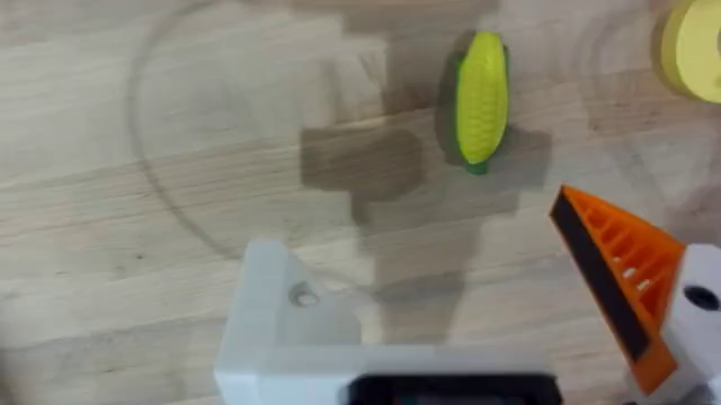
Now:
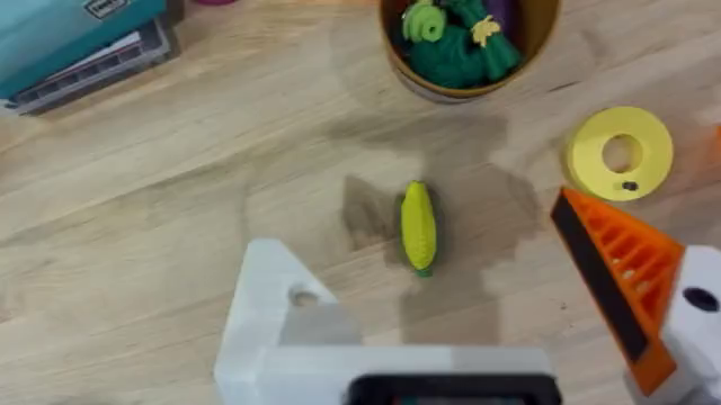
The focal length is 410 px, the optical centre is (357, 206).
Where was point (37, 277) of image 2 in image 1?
out of view
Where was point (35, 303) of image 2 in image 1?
out of view
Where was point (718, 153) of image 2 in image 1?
out of view
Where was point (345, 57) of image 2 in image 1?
out of view
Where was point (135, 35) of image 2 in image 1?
out of view
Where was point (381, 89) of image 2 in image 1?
out of view
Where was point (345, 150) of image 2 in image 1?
out of view
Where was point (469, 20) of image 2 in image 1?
out of view
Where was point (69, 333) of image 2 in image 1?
out of view
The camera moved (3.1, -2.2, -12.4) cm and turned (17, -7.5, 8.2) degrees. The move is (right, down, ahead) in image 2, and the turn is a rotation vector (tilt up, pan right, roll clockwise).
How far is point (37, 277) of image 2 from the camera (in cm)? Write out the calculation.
Same point in image 1: out of view, so can't triangulate
Estimated depth ≈ 47.1 cm
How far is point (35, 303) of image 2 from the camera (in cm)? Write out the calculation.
Same point in image 1: out of view, so can't triangulate
Estimated depth ≈ 47.0 cm
